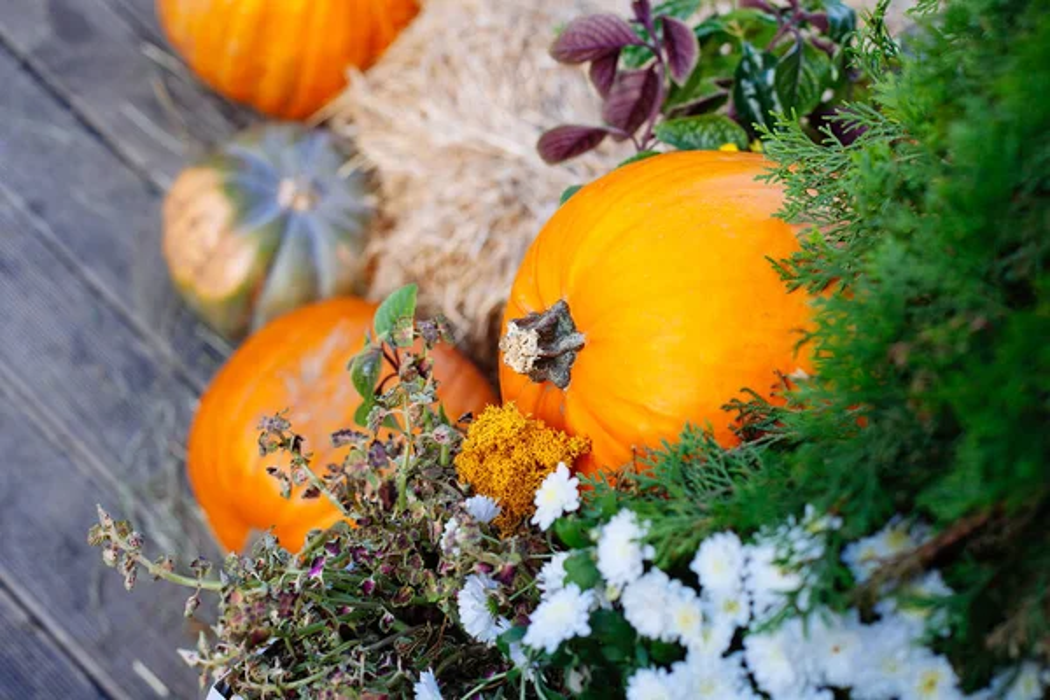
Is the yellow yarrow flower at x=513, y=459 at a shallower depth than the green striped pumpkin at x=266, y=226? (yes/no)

Yes

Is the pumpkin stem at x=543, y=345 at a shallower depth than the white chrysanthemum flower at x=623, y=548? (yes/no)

No

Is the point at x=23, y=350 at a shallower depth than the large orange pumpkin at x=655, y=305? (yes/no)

No

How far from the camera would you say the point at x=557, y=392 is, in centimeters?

106.8 cm

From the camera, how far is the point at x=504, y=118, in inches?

58.9 in

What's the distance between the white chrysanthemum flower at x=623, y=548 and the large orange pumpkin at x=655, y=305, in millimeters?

201 mm

